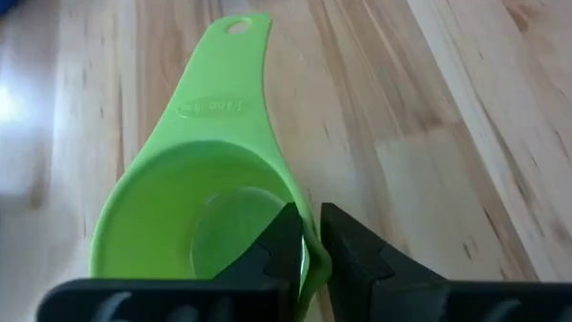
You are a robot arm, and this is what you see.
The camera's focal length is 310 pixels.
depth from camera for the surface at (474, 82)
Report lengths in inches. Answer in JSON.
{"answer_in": 6.0}

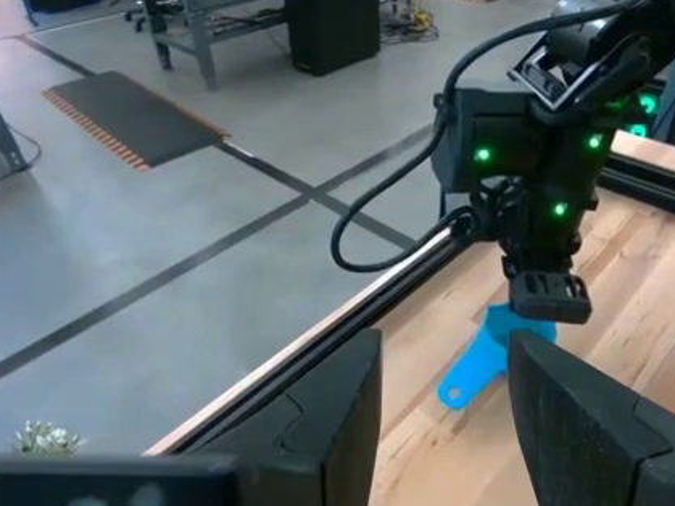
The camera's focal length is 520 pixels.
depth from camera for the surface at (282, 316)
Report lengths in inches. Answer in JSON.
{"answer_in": 68.9}

